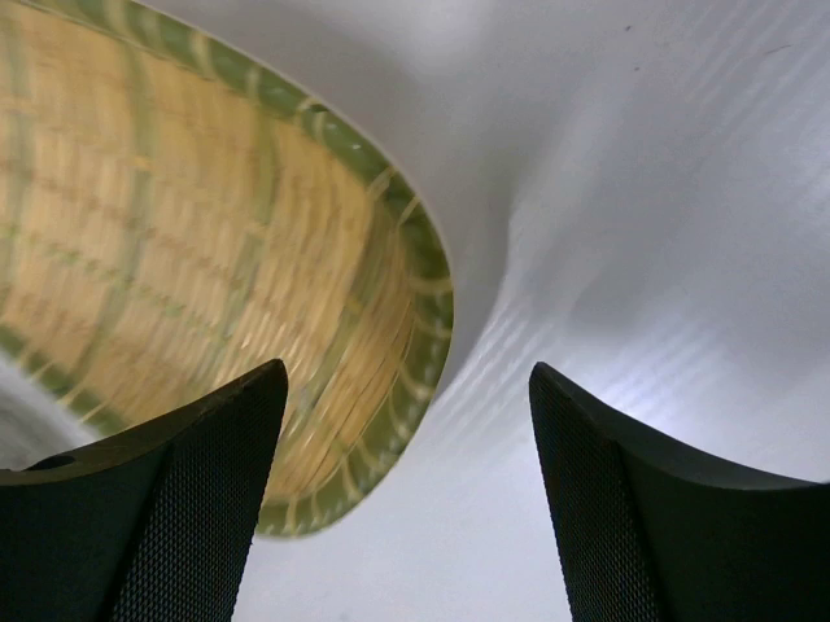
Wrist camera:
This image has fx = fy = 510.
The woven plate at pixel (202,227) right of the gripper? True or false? false
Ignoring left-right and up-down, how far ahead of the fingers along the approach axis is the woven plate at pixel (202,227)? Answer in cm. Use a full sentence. The along-axis distance from the fingertips to the woven plate at pixel (202,227) works out to 5.3 cm.
